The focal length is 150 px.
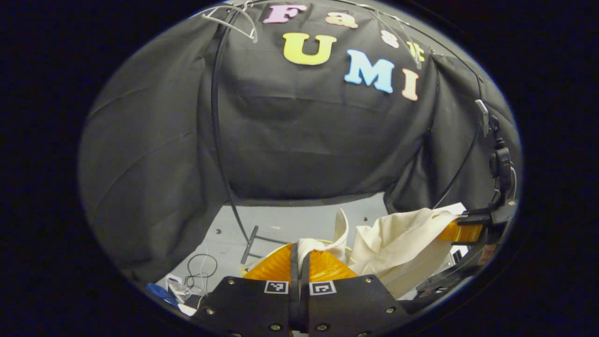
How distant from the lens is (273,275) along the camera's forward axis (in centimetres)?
7.7

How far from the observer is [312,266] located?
9.1 centimetres

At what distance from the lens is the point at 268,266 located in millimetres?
89

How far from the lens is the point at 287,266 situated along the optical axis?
92 millimetres

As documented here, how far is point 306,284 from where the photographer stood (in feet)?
0.219

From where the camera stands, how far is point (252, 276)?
2.87 inches
